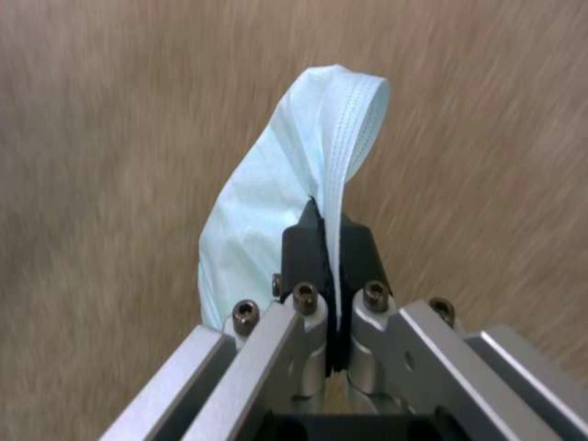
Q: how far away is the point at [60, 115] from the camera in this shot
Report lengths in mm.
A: 227
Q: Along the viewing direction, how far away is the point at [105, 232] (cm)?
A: 19.4
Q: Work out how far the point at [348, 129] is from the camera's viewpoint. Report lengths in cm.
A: 11.1
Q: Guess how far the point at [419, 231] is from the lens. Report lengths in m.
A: 0.178
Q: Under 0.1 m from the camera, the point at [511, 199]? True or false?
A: False.
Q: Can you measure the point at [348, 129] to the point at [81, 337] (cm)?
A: 17.7
